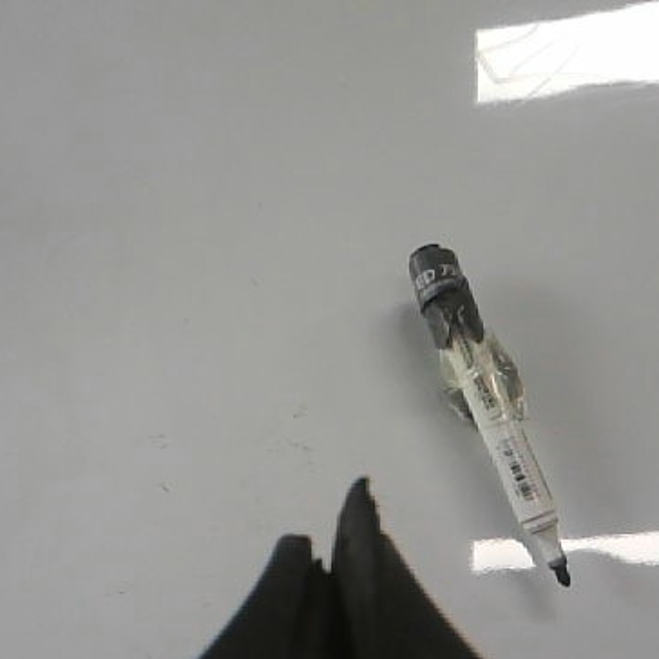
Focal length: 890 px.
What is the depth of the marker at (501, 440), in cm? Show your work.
Actual size: about 12.7 cm
Edge pixels: (436, 245), (542, 562)
Apparent size = sqrt((542 - 436)^2 + (562 - 245)^2) = 334 px
Distance from the camera = focal length * actual size / apparent size = 890 * 12.7 / 334 = 33.8 cm
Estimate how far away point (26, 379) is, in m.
0.371
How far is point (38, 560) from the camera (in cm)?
35.2
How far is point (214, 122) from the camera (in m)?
0.397
